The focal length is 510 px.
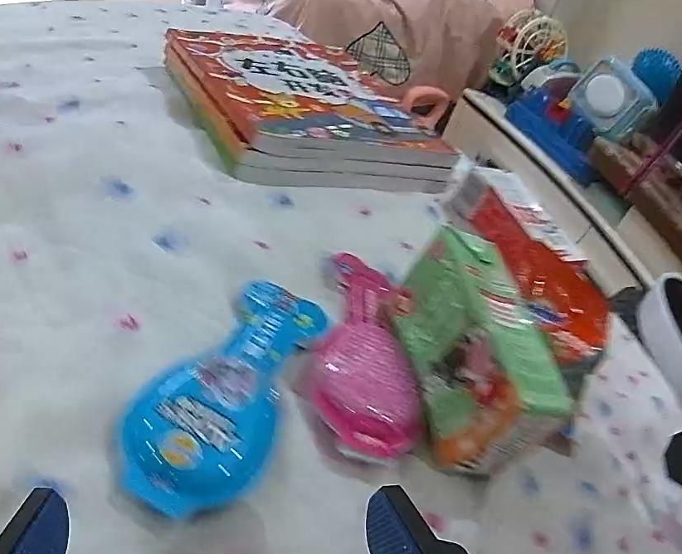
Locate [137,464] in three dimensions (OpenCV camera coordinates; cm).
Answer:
(-5.4, 5.1, 12.4)

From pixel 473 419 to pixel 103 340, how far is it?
0.421 ft

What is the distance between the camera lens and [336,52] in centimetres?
41.1

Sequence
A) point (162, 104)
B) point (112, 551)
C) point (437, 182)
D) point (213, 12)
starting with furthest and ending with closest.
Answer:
point (213, 12) → point (437, 182) → point (162, 104) → point (112, 551)

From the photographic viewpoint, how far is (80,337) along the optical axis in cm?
15.6

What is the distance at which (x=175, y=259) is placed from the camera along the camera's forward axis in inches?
7.91

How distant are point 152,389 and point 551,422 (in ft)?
0.428

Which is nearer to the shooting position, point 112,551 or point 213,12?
point 112,551

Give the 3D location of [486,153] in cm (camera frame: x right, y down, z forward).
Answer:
(40.7, -34.2, 133.8)

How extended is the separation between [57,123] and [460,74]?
1.399 meters

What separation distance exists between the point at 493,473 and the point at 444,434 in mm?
29

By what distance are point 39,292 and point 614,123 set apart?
1.350 meters

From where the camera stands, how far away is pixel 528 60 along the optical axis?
134.8cm

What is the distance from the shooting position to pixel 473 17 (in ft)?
4.357

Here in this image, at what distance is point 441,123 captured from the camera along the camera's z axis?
1.517 meters

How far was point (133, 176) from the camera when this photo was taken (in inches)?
9.13

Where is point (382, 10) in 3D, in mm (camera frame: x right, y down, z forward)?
(151, -728, 1272)

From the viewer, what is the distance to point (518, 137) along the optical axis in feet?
4.074

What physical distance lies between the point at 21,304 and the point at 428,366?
5.91 inches

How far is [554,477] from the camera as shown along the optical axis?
7.65 inches

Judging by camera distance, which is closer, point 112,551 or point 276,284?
point 112,551

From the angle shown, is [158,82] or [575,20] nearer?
[158,82]

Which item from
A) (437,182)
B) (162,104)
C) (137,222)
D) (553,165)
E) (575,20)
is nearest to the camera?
(137,222)
